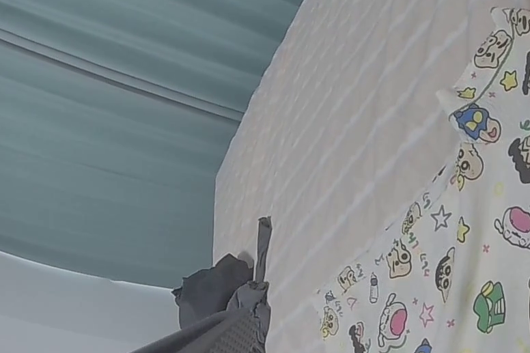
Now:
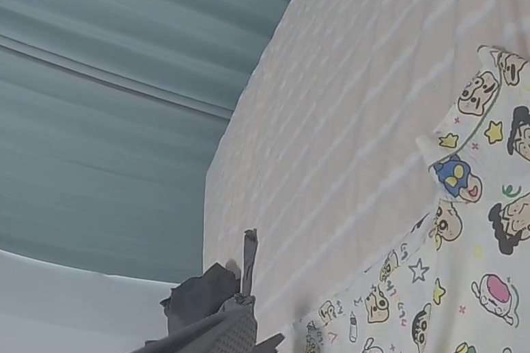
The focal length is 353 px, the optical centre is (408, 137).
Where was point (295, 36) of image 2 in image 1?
[308, 32]
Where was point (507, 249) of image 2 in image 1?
[528, 178]
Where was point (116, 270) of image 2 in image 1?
[122, 275]
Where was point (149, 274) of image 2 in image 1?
[153, 279]
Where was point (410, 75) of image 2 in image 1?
[426, 46]
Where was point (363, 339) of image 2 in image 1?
[385, 296]
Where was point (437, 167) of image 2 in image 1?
[457, 115]
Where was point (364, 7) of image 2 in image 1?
out of view
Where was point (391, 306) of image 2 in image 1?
[414, 259]
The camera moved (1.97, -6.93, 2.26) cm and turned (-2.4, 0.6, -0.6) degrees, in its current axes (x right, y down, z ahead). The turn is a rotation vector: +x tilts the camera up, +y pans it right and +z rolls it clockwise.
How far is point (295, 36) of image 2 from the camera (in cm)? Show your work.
In image 1: (308, 32)
Lens distortion: too large to triangulate
Depth: about 98.7 cm
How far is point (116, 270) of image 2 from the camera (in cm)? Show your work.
In image 1: (122, 275)
Lens distortion: too large to triangulate
Depth: about 189.1 cm
